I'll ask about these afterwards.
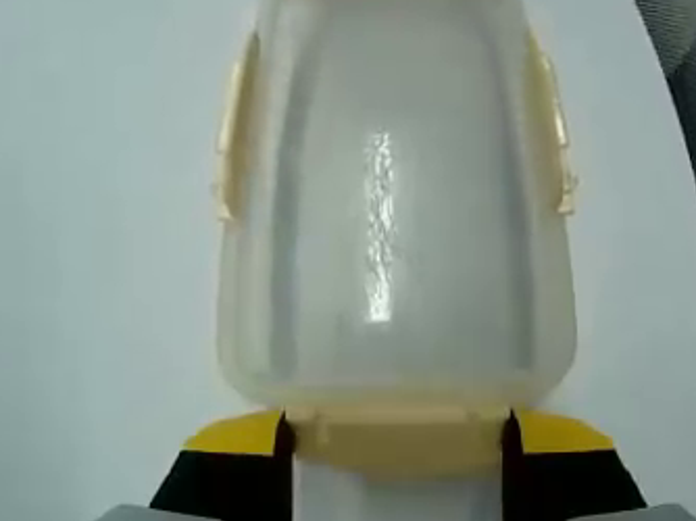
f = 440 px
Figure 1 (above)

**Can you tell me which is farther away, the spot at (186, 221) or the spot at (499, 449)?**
spot at (186, 221)

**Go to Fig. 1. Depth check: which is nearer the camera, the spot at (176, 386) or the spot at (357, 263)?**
spot at (357, 263)

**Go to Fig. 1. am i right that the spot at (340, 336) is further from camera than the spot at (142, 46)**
no

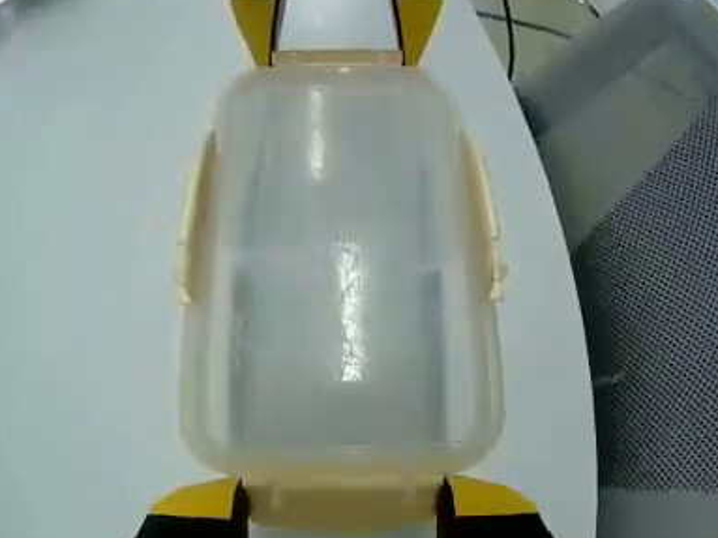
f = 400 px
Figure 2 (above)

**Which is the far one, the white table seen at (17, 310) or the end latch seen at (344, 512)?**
white table

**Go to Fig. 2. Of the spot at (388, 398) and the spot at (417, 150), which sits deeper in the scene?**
spot at (417, 150)

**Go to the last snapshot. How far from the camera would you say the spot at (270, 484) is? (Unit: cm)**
10.2

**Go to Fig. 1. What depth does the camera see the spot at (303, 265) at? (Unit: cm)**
14.4

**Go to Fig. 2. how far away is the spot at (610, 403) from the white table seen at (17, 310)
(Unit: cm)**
41.4

